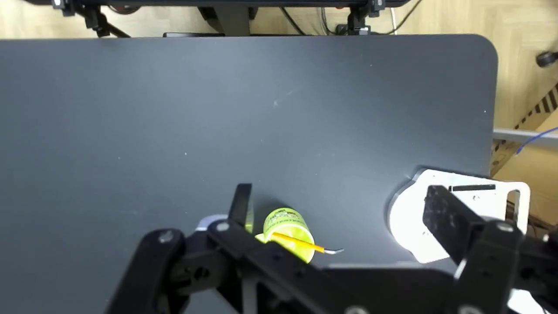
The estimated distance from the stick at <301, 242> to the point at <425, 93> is 36.6 cm.
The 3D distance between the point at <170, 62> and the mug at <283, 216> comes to 33.8 cm.
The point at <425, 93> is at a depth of 60.9 cm.
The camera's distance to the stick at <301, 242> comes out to 53.1 cm.
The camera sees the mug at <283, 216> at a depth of 56.1 cm.
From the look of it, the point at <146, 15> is 120.5 cm from the camera.
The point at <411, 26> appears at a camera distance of 123.0 cm.
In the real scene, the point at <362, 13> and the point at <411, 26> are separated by 77.9 cm, point to point.
